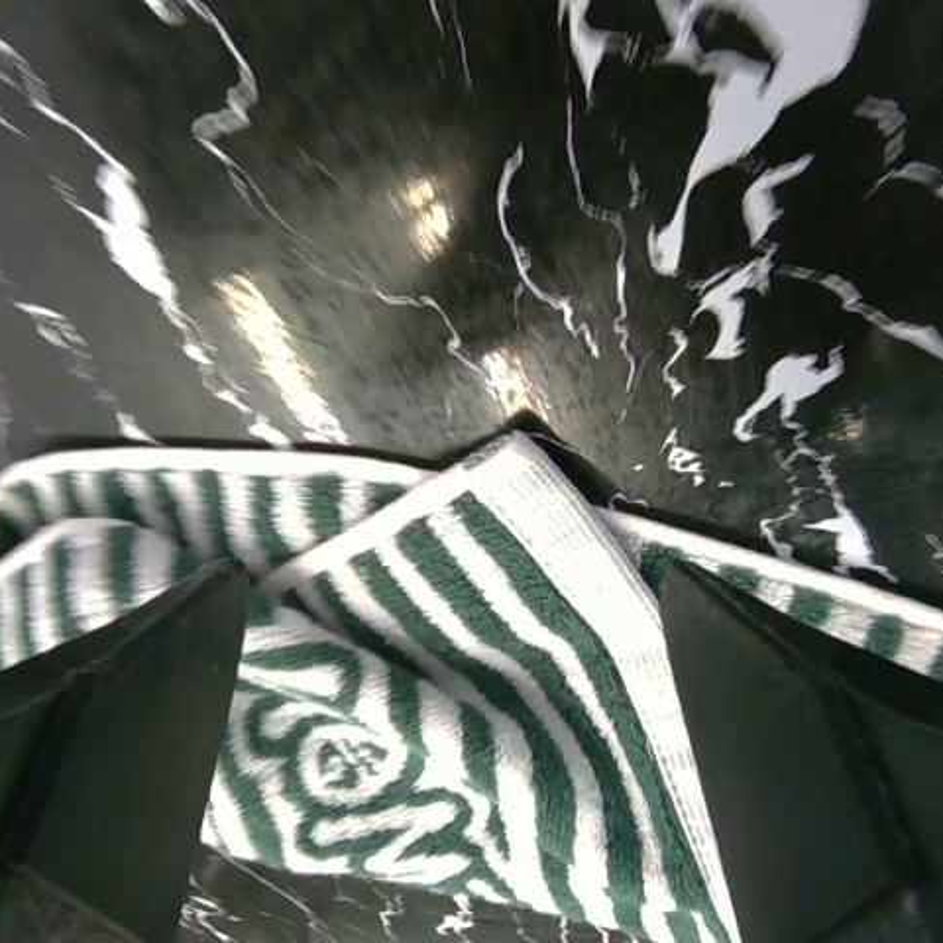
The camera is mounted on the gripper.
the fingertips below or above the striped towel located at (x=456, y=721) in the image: above
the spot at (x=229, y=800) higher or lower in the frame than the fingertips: lower
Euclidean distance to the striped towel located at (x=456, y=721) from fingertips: 64 mm
